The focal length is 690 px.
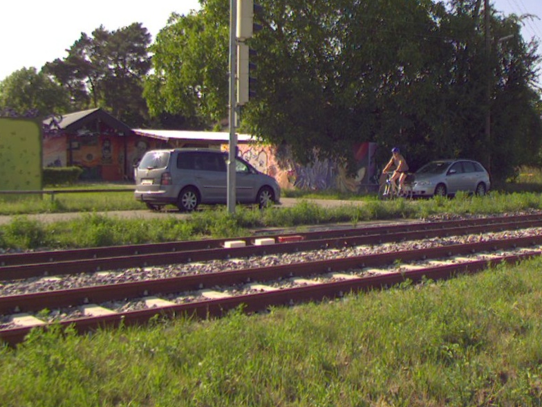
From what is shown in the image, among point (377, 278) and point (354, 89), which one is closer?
point (377, 278)

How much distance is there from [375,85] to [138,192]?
16.0 m

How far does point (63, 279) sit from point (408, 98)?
25449mm

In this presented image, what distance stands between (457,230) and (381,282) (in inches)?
263

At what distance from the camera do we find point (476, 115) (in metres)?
31.6

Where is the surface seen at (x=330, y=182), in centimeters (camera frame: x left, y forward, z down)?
(-306, 3447, -105)

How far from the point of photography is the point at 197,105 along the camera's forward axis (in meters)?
33.5

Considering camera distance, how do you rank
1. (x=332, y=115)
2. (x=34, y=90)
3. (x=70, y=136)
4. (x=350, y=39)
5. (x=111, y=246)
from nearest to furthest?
1. (x=111, y=246)
2. (x=350, y=39)
3. (x=332, y=115)
4. (x=70, y=136)
5. (x=34, y=90)

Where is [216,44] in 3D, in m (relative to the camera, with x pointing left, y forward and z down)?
(2.45, 31.30, -6.98)

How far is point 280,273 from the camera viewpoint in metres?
8.27

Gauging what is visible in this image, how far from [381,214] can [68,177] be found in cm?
2816

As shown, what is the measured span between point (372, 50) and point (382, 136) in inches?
160

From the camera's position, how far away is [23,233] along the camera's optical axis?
1069 centimetres

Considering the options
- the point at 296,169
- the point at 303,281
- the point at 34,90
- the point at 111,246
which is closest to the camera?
the point at 303,281

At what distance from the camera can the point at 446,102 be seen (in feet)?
103

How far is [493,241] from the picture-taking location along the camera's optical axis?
11.1 metres

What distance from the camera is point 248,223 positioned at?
44.4 ft

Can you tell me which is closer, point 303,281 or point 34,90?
point 303,281

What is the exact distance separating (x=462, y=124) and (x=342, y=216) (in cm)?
1962

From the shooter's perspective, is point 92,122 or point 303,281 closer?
point 303,281

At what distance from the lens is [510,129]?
3404 cm

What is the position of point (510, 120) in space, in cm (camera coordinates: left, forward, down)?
(-1192, 3334, -399)

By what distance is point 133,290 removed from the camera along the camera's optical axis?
706 centimetres
